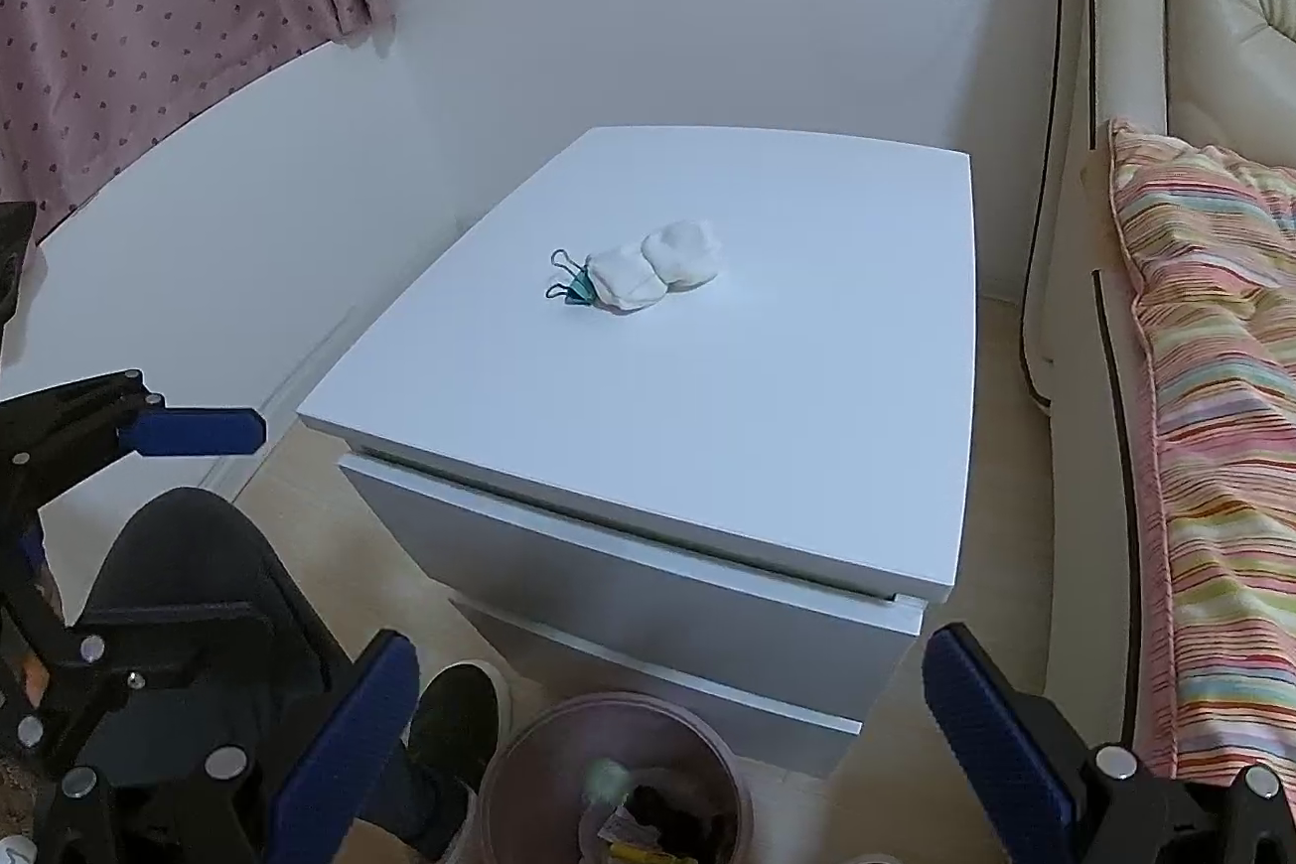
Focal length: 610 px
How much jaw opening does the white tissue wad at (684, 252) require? 36 millimeters
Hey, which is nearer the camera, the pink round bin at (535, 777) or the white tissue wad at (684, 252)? The white tissue wad
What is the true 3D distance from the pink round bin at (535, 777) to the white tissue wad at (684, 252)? 443 millimeters
